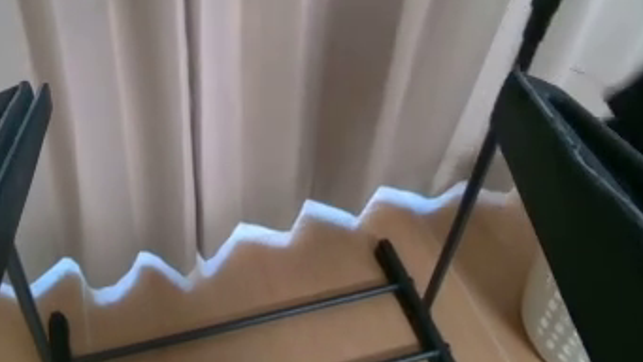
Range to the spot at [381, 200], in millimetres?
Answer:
1645 millimetres
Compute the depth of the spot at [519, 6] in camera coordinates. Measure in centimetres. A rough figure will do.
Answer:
120 centimetres
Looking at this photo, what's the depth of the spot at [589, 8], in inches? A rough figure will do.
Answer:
50 inches
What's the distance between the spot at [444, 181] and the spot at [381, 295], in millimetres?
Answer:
319 millimetres
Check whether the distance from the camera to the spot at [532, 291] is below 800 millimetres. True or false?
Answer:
False
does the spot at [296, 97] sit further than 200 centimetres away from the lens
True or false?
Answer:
False
